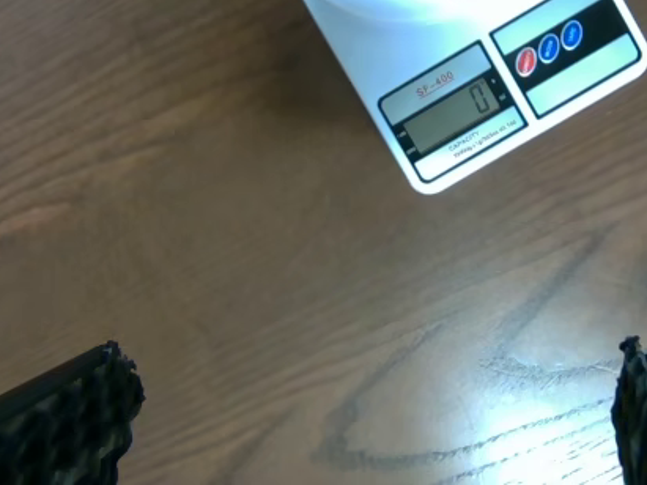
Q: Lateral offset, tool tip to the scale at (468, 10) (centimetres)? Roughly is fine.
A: Right 5 centimetres
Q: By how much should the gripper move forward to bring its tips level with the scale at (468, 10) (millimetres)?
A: 228 millimetres
